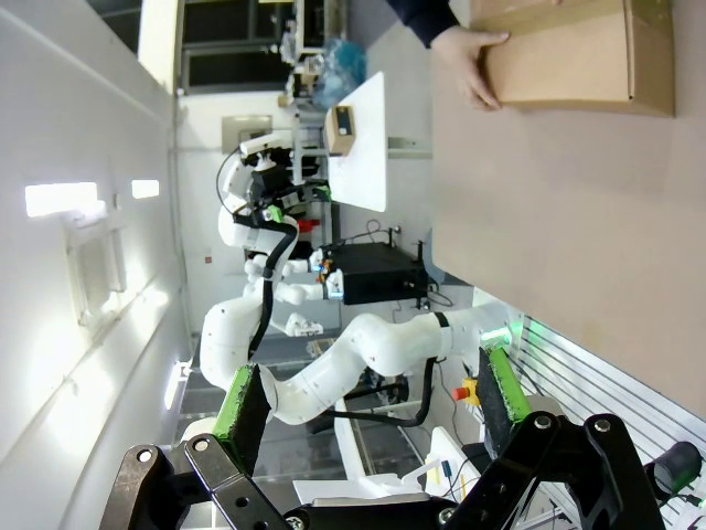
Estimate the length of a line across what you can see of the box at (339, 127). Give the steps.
True span ≈ 25.0 cm
Opposite edges: (339, 106), (339, 155)
Span in the image = 155 - 106 = 49 px
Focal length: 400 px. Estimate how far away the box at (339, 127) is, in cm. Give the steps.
Distance = focal length * true span / span in the image = 400 * 25.0 / 49 = 204.1 cm
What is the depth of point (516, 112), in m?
0.666
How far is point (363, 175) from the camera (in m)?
1.810
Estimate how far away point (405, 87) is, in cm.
298.5
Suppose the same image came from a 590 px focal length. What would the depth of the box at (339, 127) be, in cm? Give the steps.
Distance = focal length * true span / span in the image = 590 * 25.0 / 49 = 301.0 cm
